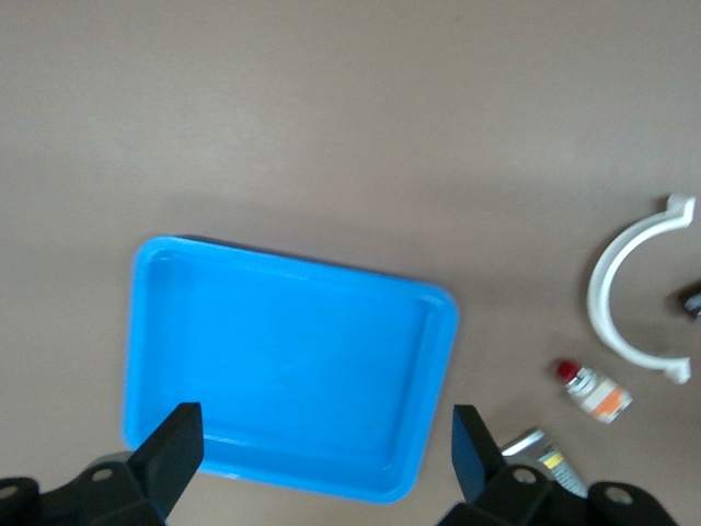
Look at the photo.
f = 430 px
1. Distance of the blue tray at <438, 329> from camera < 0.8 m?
Yes
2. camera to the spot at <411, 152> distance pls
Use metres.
0.427
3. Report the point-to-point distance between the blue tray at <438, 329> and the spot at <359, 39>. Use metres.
0.295
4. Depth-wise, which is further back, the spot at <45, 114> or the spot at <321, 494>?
spot at <321, 494>
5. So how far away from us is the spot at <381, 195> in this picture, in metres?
0.437
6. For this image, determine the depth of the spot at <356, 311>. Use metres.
0.464
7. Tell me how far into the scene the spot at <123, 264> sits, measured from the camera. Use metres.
0.455
